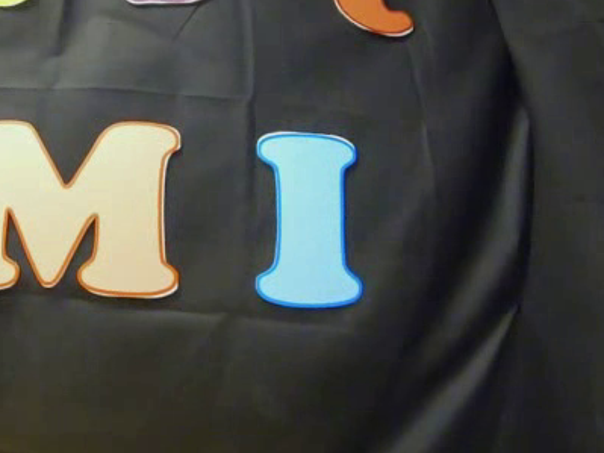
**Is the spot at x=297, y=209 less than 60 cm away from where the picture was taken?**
No

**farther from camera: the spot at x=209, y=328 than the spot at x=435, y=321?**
No

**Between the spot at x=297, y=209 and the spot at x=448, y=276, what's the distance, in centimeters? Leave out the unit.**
30.7

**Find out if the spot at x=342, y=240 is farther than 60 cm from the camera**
Yes

